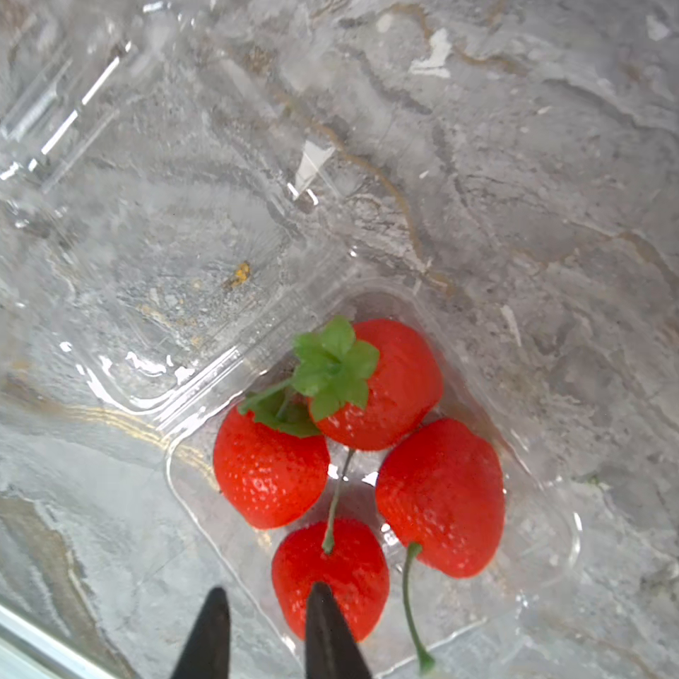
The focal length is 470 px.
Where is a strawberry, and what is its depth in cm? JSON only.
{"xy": [354, 571], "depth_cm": 15.2}
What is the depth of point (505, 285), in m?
0.157
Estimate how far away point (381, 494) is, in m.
0.152
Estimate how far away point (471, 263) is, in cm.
15.9
